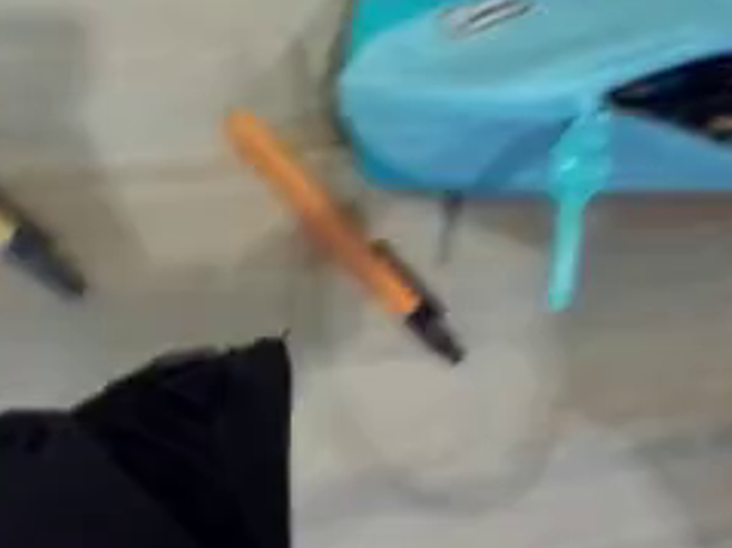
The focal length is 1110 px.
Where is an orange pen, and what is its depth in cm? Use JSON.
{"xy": [369, 258], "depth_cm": 46.2}
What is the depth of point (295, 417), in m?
0.468
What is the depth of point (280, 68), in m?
0.448
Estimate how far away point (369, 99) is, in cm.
41.4
